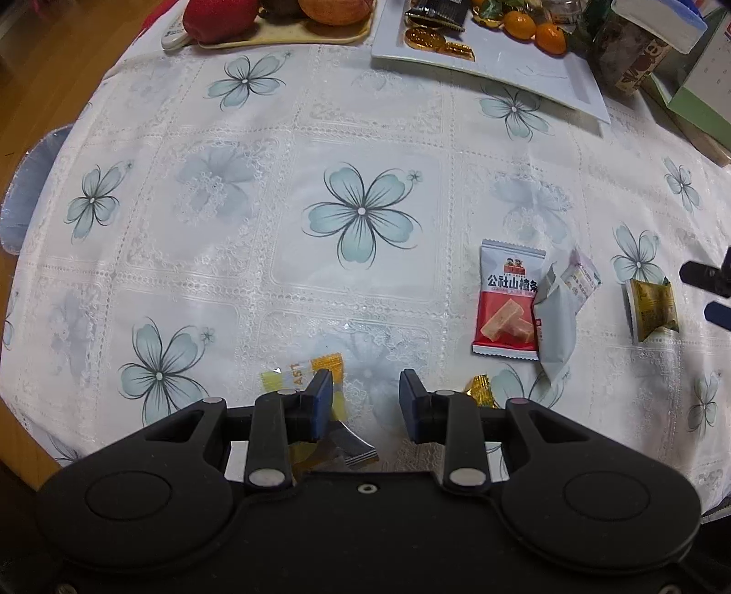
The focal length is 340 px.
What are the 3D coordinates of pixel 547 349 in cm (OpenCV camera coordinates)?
(11.5, 3.3, 19.7)

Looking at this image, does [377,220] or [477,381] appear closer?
[477,381]

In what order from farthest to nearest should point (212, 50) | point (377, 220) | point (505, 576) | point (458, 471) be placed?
point (212, 50), point (377, 220), point (458, 471), point (505, 576)

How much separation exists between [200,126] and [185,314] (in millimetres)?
167

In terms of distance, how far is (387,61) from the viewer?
10.53 inches

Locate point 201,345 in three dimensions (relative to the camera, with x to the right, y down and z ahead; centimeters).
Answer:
(-11.3, 3.2, 20.9)

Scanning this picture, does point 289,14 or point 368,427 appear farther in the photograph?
point 289,14

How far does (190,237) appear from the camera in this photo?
0.225 metres

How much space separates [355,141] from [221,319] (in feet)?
0.543

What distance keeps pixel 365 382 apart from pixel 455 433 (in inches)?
5.31

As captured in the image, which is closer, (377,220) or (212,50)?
(377,220)

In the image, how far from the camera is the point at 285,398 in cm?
10.5

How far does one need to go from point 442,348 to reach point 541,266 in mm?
94

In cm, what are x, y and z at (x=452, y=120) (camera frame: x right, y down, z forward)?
(7.1, -15.0, 25.6)

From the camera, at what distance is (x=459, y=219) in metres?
0.237

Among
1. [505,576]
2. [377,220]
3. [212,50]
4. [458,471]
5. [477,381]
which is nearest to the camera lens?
[505,576]

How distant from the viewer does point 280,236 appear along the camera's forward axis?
0.748ft

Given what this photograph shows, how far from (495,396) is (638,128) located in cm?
37.2

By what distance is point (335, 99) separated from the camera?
0.837 ft

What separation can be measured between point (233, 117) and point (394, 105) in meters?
0.139

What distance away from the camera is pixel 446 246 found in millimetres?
232

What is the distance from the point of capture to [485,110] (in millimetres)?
260

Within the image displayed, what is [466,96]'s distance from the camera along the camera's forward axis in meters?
0.264
